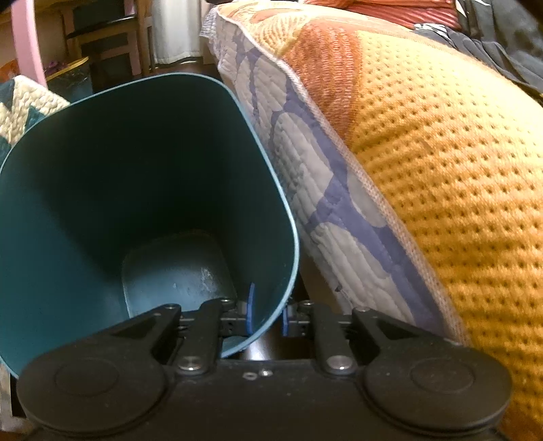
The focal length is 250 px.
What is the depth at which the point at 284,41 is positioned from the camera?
0.16 meters

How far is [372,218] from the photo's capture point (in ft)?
0.34

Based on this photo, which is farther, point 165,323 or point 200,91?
point 200,91

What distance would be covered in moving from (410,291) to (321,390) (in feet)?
0.20

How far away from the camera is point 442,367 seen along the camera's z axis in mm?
47

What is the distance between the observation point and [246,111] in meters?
0.31

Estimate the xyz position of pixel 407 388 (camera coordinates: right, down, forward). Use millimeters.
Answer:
(32, 36, 42)

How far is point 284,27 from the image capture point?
16.6 cm

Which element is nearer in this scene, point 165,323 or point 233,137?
point 165,323

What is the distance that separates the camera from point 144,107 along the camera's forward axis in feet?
0.58

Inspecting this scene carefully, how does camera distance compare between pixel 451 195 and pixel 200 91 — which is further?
pixel 200 91

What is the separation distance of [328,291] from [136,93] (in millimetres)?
215

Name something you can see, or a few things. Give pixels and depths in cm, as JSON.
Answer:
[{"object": "cushion", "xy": [424, 190], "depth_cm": 7.3}]

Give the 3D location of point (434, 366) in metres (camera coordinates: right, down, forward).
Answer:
(0.044, 0.036, 0.048)

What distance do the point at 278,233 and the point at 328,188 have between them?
0.04m

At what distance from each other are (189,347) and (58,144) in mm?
219

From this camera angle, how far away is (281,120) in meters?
0.19

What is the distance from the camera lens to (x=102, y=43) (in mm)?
974
